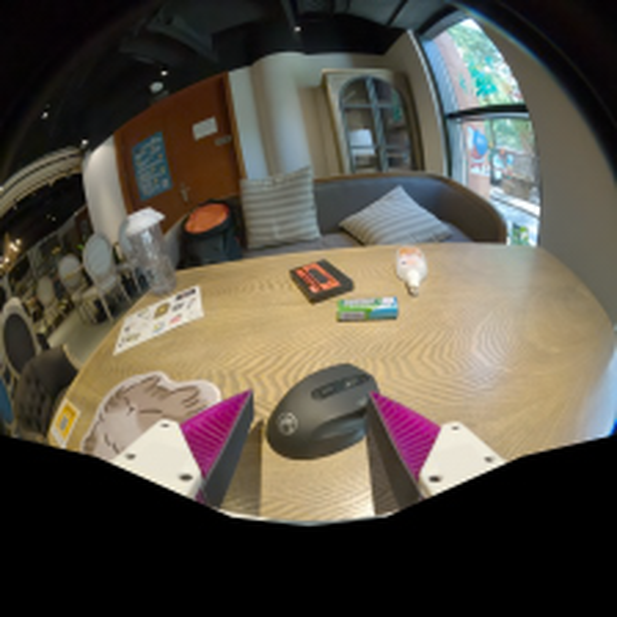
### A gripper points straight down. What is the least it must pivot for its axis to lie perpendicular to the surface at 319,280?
0°

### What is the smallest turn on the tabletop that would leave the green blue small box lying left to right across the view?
10°

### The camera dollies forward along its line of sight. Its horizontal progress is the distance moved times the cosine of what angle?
33°

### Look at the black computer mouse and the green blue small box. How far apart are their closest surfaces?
11.3 cm

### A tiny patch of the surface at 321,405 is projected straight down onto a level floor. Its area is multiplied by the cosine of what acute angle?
12°

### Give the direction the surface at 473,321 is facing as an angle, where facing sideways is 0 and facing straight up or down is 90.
90°

